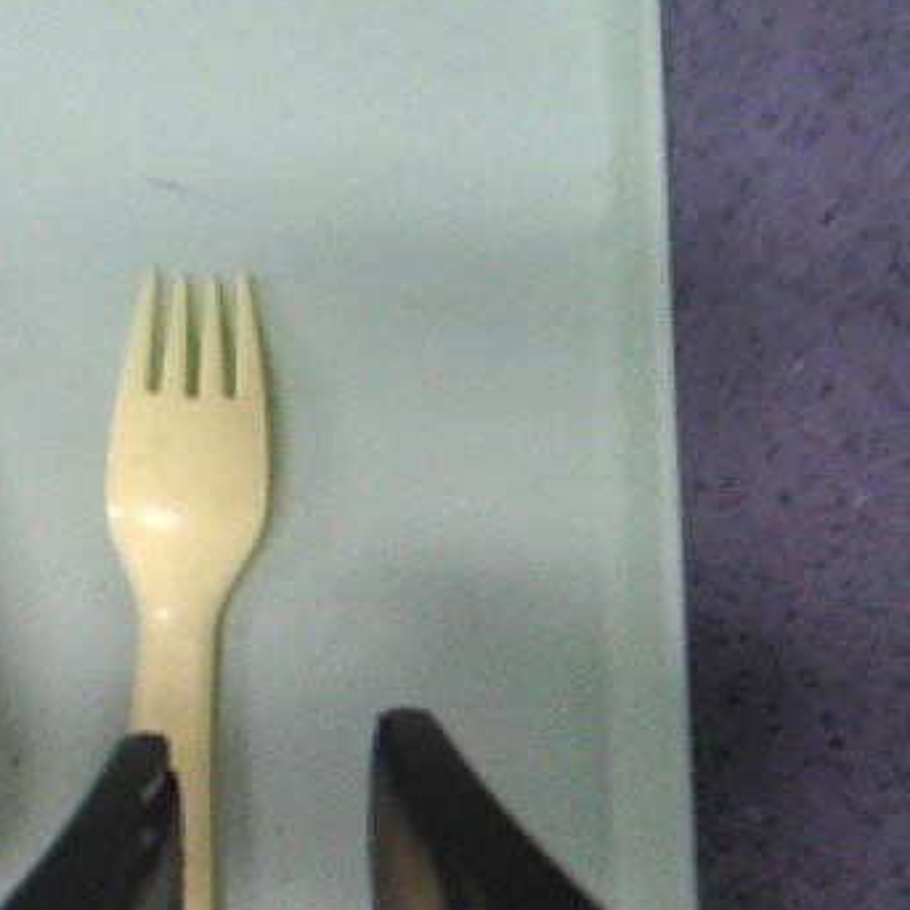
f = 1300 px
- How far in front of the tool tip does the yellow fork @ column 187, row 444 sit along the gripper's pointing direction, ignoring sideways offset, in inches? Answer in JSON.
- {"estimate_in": 4.0}
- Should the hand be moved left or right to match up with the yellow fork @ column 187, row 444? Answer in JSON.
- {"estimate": "left"}
